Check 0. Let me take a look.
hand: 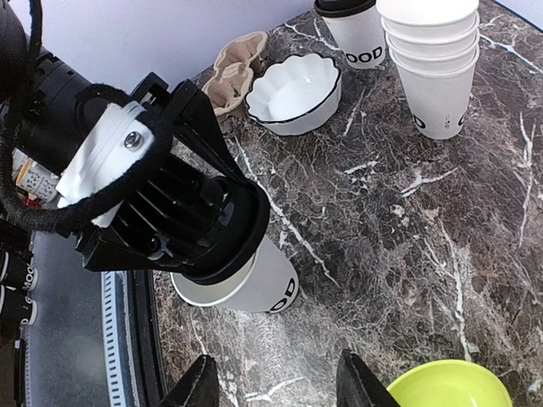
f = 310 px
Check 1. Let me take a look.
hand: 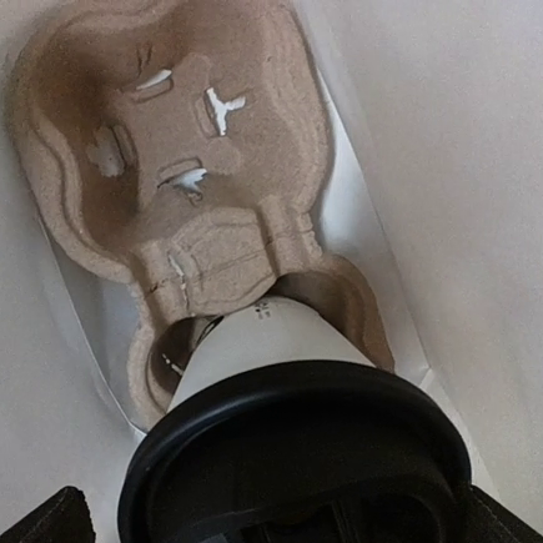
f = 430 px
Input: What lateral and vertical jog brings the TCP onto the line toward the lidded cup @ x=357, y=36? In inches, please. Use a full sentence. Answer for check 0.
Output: For a straight-on approach to the lidded cup @ x=357, y=36, shift the end effector 4.1in right and 5.8in up.
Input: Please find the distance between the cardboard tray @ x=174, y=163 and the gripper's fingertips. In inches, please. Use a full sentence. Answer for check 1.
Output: The cardboard tray @ x=174, y=163 lies roughly 6.2in from the fingertips.
